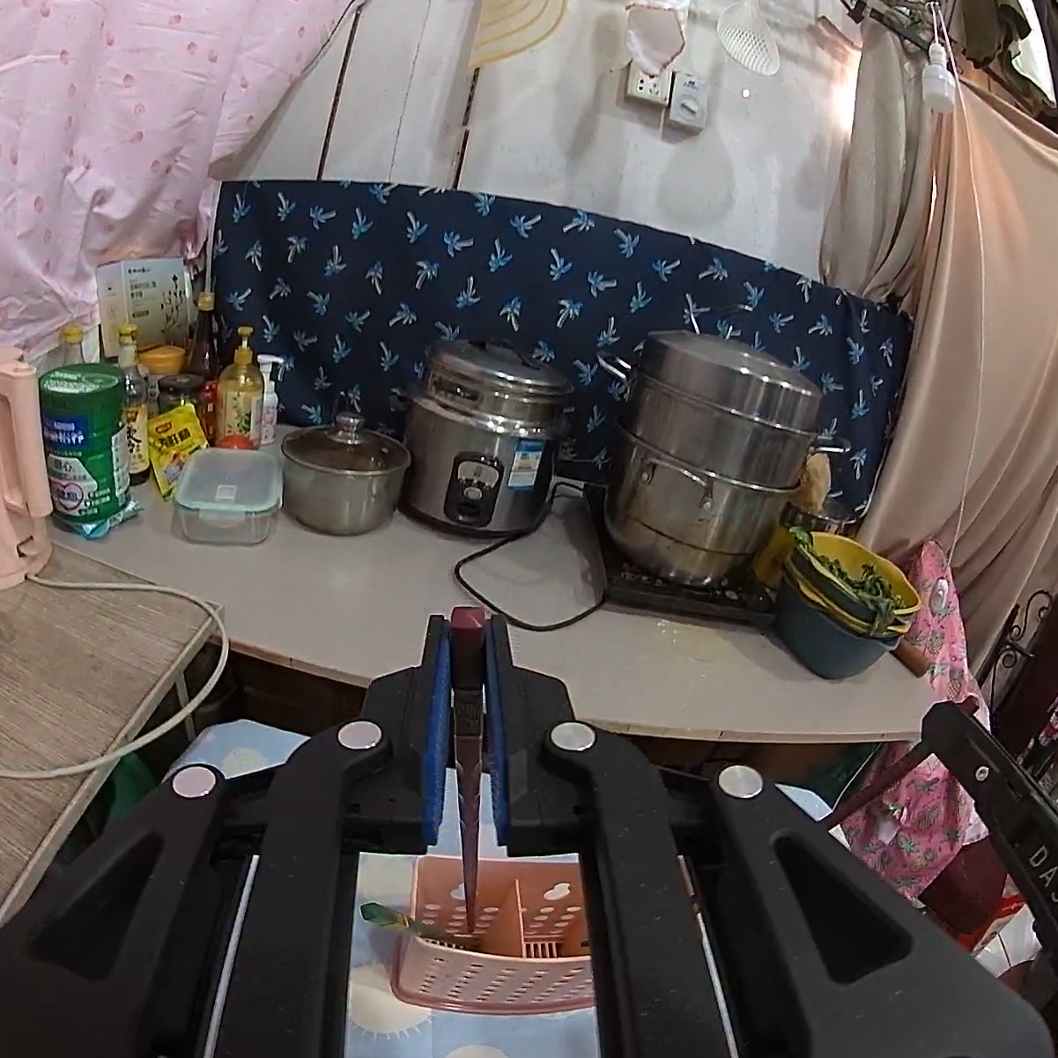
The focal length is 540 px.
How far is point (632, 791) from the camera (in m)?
0.064
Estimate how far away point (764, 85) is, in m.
0.793
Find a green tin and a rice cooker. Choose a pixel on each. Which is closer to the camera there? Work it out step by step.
Green tin: pixel (83, 447), depth ≈ 54.4 cm
Rice cooker: pixel (488, 447), depth ≈ 74.0 cm
Compare the depths: 54.4 < 74.0
Closer to the camera: green tin
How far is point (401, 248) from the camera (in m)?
0.914
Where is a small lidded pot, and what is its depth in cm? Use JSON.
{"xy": [344, 469], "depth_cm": 71.7}
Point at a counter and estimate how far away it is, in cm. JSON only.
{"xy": [378, 605], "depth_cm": 62.3}
